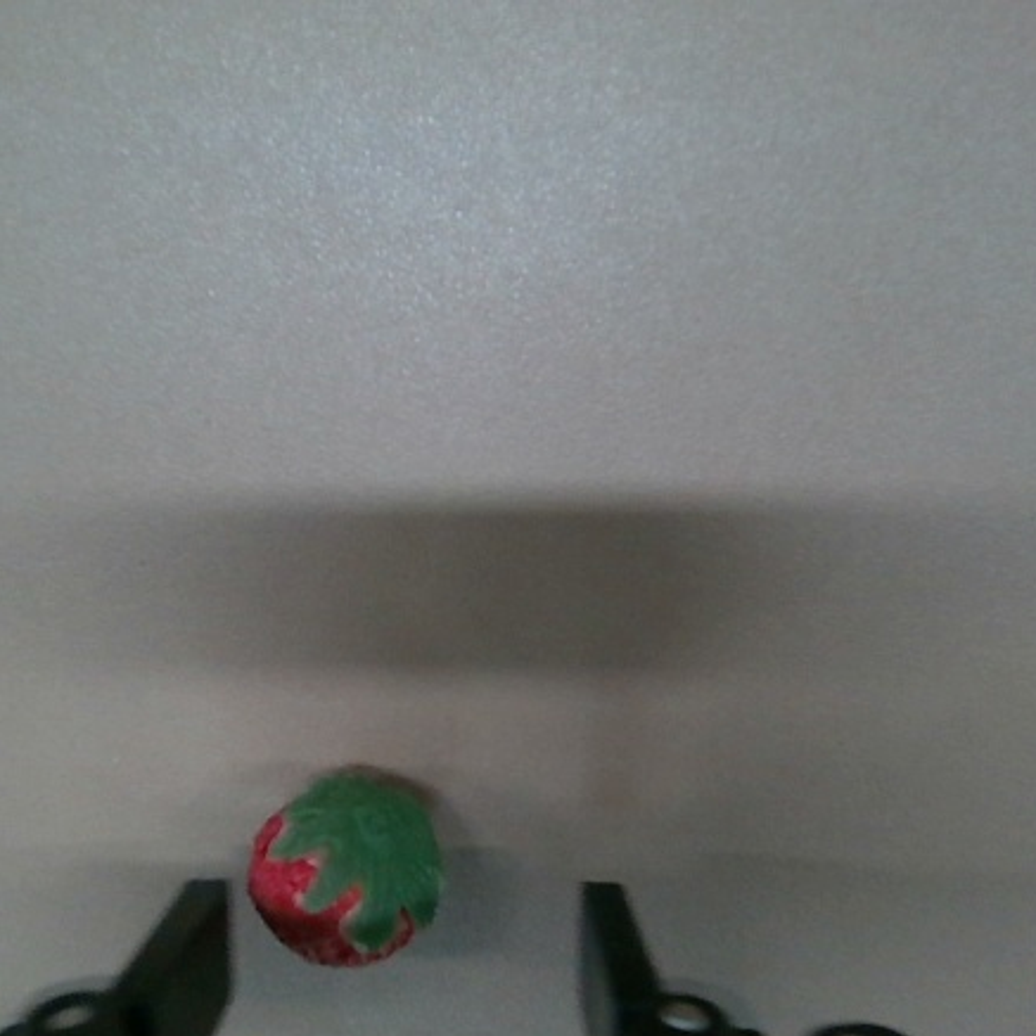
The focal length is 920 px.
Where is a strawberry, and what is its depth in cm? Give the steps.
Location: (344, 875)
Edge pixels: (273, 929), (425, 815)
Span in pixels = √((425 - 273)² + (929 - 815)²) = 190 px
Actual span ≈ 3.0 cm
Distance = focal length · actual span / span in pixels = 920 · 3.0 / 190 = 14.5 cm
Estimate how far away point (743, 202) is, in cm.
13.9
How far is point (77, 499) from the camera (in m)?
0.153
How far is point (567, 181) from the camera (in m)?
0.139
